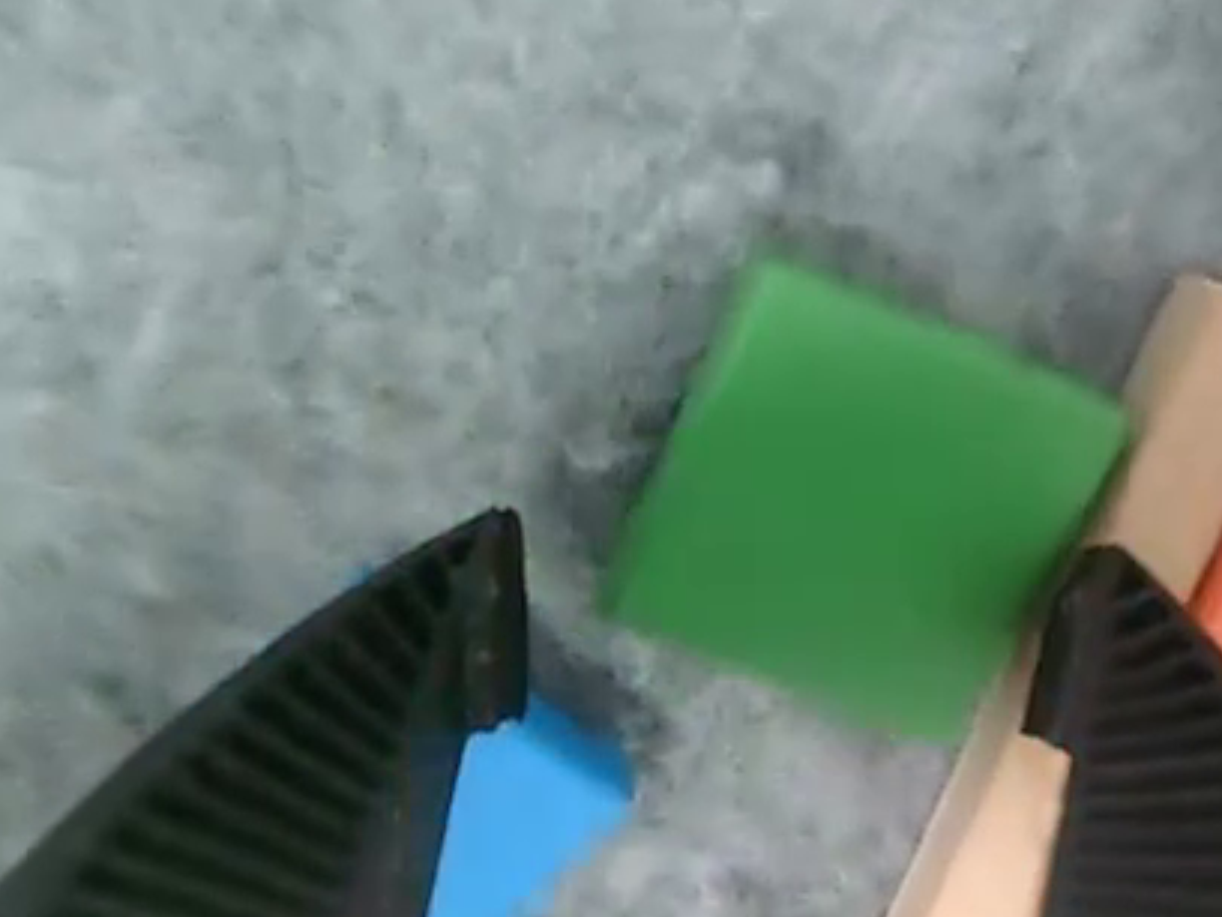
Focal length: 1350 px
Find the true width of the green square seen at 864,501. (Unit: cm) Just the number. 3.6
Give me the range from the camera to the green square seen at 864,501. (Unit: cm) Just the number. 11.8
